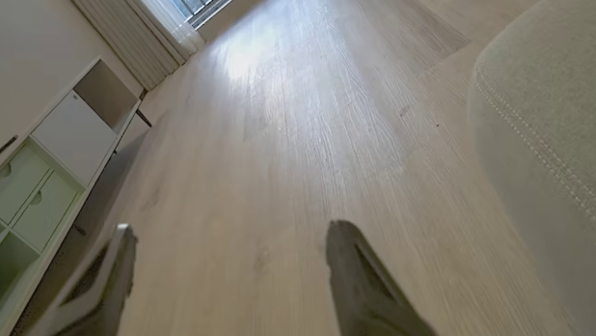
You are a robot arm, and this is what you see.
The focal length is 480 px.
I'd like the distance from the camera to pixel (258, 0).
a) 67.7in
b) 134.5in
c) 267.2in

b

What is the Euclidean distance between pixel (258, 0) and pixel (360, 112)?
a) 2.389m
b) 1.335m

a

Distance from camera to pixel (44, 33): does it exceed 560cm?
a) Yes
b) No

b

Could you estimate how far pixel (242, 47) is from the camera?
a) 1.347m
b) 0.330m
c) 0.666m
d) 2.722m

d

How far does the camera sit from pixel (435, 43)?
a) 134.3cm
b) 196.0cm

a

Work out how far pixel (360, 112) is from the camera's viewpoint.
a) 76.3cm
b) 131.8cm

b

